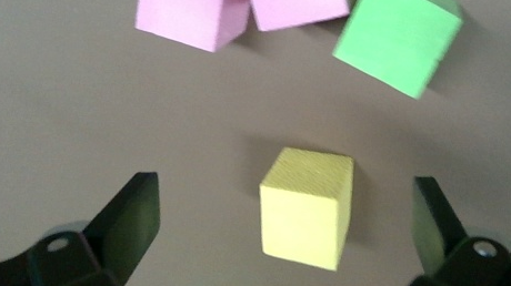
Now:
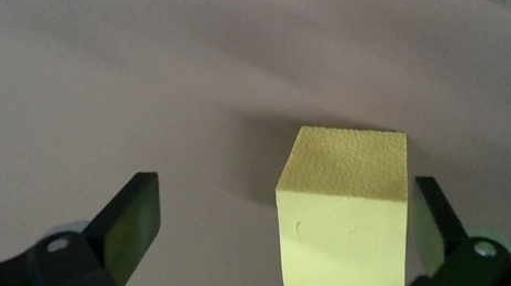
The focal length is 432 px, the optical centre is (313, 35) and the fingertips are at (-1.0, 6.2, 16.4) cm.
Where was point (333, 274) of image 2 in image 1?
[293, 244]
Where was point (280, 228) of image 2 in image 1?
[261, 211]
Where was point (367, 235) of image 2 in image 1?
[314, 220]
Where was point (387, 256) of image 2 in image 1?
[326, 235]
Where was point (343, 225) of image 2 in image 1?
[300, 212]
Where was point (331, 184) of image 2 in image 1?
[294, 185]
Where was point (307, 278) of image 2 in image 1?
[277, 246]
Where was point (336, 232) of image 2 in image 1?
[295, 216]
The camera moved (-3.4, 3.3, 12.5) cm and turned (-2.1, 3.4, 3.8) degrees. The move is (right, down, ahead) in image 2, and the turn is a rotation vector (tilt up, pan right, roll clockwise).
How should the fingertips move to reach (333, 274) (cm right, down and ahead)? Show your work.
Match in image 1: (293, 244)
Lens distortion: small
Without the rotation = (293, 244) rotated by (2.1, -3.4, -3.8) degrees = (281, 227)
Shift in x = 281 - 333 = -52 px
Pixels from centre = 281 - 313 = -32 px
Depth = (focal length × move right - pixels from centre × move ahead) / shift = (432 × (-3.4) - (-32) × 12.5) / (-52) = (-1468.8 - (-400)) / (-52) = -1068.8 / (-52) = 20.6 cm
Right of the camera = (x - centre x) × depth / focal length = (333 - 313) × 20.6 / 432 = 1.0 cm
Down from the camera = (y - centre y) × depth / focal length = (274 - 35) × 20.6 / 432 = 11.4 cm
Offset = (right, down, depth) - fingertips = (1.0, 11.4, 20.6) - (-1.0, 6.2, 16.4) = (2.0, 5.2, 4.2) cm
Between the fingers? no
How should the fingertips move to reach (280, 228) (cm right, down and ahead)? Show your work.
Match in image 1: (261, 211)
Lens distortion: small
Without the rotation = (261, 211) rotated by (2.1, -3.4, -3.8) degrees = (247, 198)
Shift in x = 247 - 280 = -33 px
Pixels from centre = 247 - 313 = -66 px
Depth = (focal length × move right - pixels from centre × move ahead) / shift = (432 × (-3.4) - (-66) × 12.5) / (-33) = (-1468.8 - (-825)) / (-33) = -643.8 / (-33) = 19.5 cm
Right of the camera = (x - centre x) × depth / focal length = (280 - 313) × 19.5 / 432 = -1.5 cm
Down from the camera = (y - centre y) × depth / focal length = (228 - 35) × 19.5 / 432 = 8.7 cm
Offset = (right, down, depth) - fingertips = (-1.5, 8.7, 19.5) - (-1.0, 6.2, 16.4) = (-0.5, 2.5, 3.1) cm
Between the fingers? no
